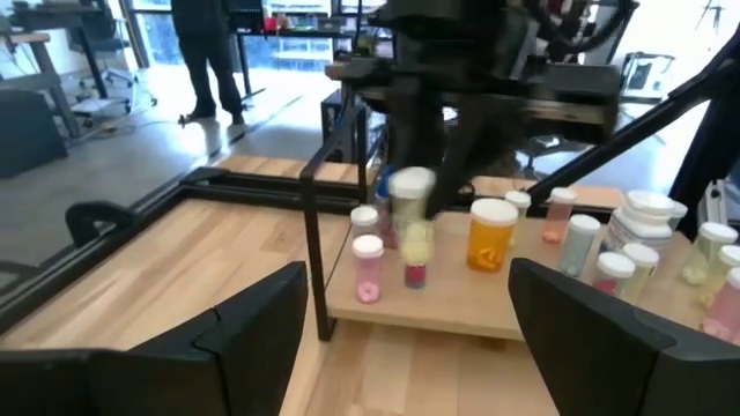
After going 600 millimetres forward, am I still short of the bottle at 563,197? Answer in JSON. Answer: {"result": false}
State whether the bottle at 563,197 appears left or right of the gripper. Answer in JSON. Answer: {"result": "right"}
